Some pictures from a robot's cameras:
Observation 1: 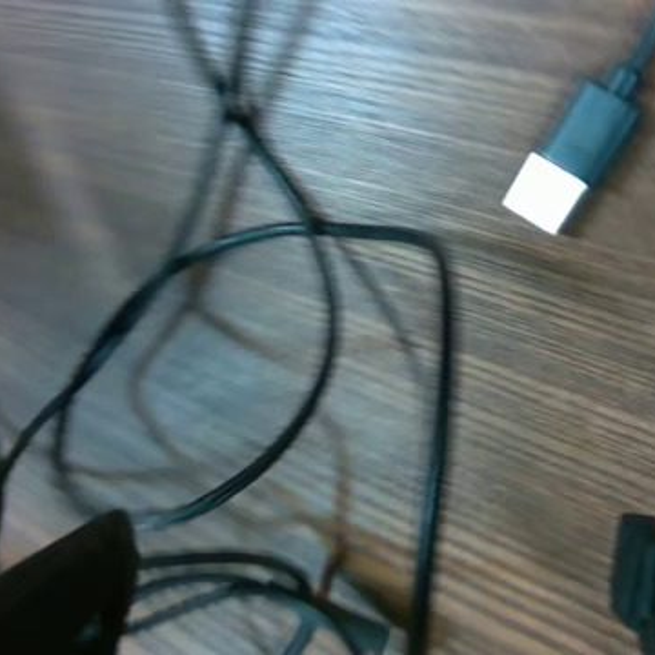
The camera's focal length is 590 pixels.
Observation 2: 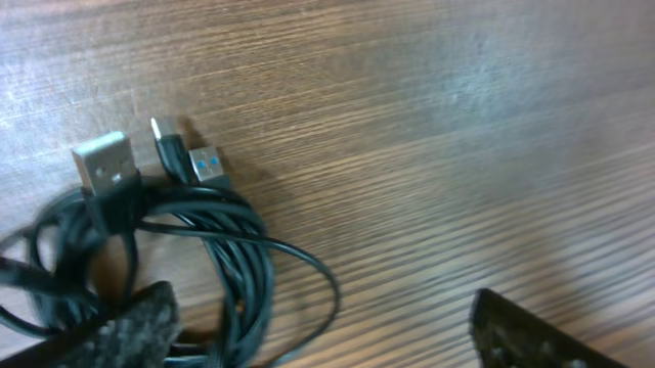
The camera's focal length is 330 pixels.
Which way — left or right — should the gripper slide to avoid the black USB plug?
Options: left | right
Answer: right
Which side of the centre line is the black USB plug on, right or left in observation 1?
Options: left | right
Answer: right
